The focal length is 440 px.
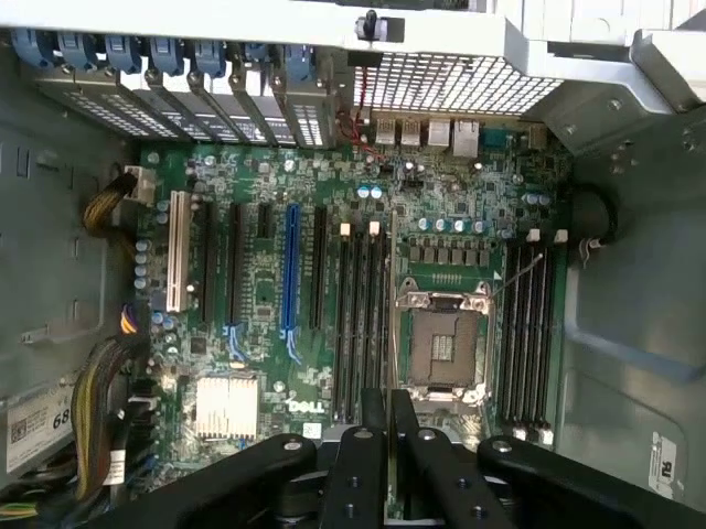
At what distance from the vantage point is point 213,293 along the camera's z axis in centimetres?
32.2

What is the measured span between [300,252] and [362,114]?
107 mm

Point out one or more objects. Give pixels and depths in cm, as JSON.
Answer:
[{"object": "finned silver heatsink", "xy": [226, 406], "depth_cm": 32.3}]

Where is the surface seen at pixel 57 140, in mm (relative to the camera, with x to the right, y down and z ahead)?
(-164, -72, 239)

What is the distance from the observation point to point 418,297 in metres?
0.32

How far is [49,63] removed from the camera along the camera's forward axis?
203 millimetres

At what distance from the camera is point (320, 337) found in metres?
0.33

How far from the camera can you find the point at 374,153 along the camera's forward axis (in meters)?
0.32

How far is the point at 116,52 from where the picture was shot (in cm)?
19.3

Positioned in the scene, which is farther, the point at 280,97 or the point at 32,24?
the point at 280,97

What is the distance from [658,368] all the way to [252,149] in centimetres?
29.1

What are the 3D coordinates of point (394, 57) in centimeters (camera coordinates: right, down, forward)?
(2.0, -10.2, 20.8)

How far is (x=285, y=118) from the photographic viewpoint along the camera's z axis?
0.25 metres

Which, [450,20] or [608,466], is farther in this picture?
[608,466]

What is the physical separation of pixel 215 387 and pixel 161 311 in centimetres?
6.9

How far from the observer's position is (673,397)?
0.710 feet

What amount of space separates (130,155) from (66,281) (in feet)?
0.35

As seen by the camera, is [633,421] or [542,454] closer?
[542,454]
